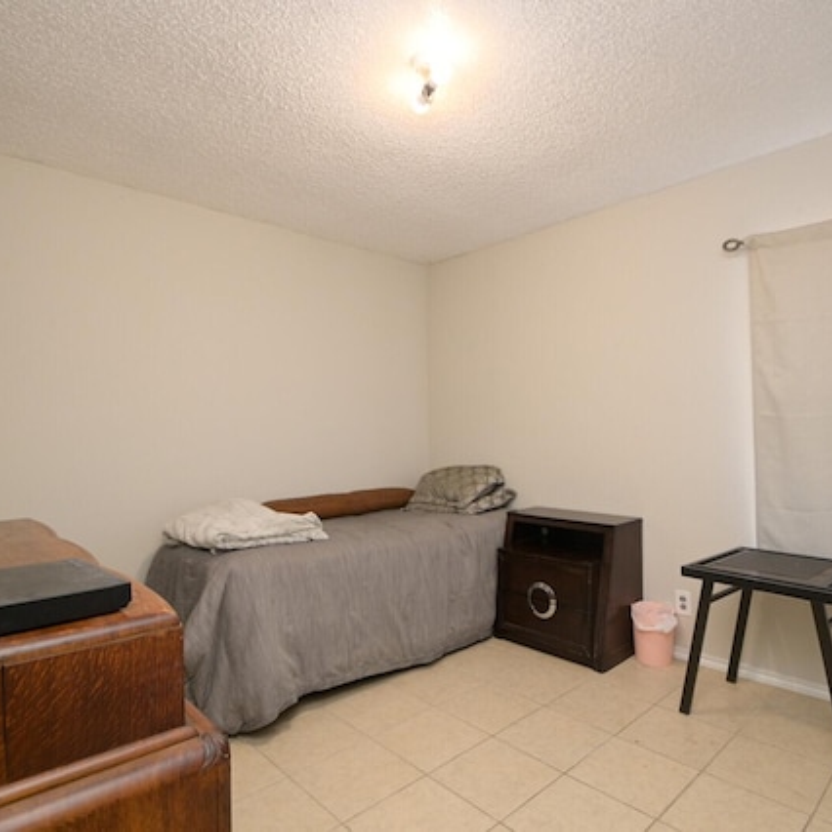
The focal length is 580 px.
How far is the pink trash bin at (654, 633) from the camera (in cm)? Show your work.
Endpoints: (654, 600), (654, 667)
True span ~ 31.7 cm
Span in the image = 667 - 600 = 67 px
Depth = focal length * true span / span in the image = 580 * 31.7 / 67 = 274.4 cm
